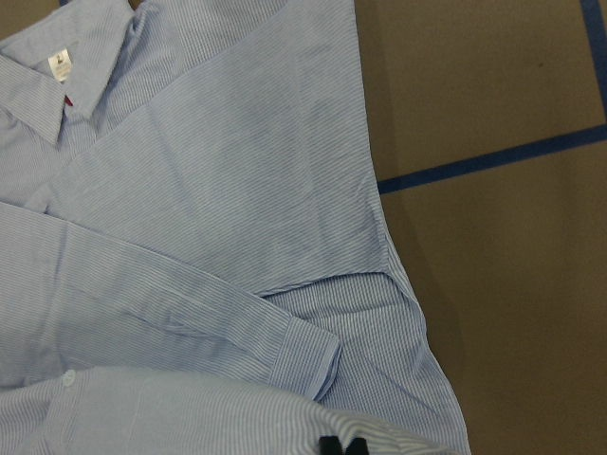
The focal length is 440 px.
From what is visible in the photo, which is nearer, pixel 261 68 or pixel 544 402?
pixel 544 402

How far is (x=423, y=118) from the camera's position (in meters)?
0.309

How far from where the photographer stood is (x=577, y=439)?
294mm

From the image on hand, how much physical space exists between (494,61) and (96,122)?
335 millimetres

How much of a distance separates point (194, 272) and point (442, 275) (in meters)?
0.204

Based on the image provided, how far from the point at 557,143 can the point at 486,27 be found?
0.090 m

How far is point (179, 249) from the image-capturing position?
38.2 cm

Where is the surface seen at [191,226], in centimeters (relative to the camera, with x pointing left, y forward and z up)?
(9.7, 37.4, 0.0)

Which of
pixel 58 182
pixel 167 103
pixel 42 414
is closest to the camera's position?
pixel 42 414

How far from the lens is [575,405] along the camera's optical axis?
0.292m

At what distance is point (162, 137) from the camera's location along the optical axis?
14.80 inches

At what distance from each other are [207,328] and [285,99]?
0.660ft

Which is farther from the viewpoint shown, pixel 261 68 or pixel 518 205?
pixel 261 68

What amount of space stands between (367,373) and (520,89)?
0.228 metres

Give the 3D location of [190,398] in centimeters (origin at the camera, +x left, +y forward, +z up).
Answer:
(6.1, 23.3, -9.2)

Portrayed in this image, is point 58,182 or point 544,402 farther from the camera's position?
point 58,182

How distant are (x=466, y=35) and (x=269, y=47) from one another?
5.58 inches

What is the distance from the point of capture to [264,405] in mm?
204

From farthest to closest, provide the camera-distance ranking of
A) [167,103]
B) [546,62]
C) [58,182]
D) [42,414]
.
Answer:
[58,182], [167,103], [42,414], [546,62]

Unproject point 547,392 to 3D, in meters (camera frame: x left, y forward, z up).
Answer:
(-0.165, 0.297, -0.114)

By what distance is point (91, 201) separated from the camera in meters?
0.408

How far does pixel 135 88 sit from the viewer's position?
1.251 ft

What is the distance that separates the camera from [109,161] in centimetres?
39.8
